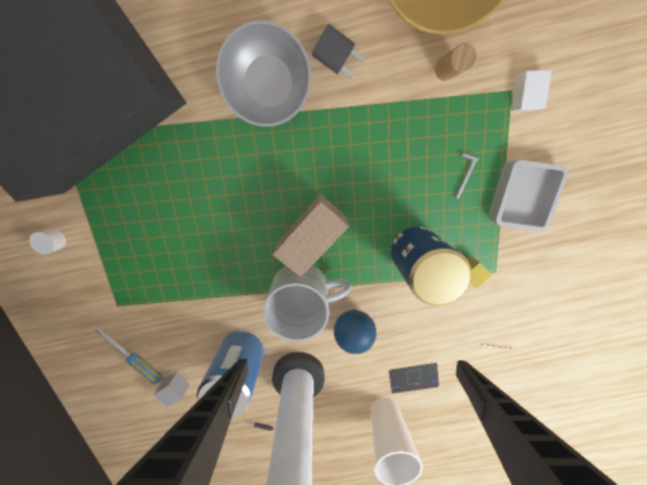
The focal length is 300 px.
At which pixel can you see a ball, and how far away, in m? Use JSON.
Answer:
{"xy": [355, 331], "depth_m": 0.436}

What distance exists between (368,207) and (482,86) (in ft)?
0.702

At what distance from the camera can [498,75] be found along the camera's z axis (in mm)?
391

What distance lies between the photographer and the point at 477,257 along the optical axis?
46.8cm

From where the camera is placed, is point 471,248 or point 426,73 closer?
point 426,73

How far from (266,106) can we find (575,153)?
431mm

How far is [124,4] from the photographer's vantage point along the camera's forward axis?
365mm

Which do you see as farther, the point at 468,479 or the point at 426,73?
the point at 468,479

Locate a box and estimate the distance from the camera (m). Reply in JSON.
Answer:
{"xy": [310, 235], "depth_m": 0.389}

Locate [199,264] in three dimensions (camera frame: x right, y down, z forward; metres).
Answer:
(-0.193, 0.034, 0.468)

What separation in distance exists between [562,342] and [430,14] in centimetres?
54.9

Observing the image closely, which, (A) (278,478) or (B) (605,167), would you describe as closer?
(A) (278,478)

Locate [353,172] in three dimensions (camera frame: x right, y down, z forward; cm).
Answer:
(4.2, -9.9, 42.7)

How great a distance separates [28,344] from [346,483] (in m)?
0.641

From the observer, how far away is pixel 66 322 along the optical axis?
0.498 m

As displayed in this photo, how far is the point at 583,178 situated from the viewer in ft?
1.419

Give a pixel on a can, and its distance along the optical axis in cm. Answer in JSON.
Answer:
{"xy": [430, 265], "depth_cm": 35.3}

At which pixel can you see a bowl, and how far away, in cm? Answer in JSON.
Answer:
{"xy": [263, 73], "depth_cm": 38.5}

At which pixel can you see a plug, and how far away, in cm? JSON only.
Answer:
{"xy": [335, 51], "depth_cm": 36.4}

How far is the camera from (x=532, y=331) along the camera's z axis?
0.510 metres

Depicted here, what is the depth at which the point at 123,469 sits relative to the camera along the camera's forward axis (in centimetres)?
60.0

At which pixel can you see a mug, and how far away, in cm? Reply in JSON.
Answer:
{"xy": [301, 303], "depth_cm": 48.6}

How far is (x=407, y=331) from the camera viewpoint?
50.8cm
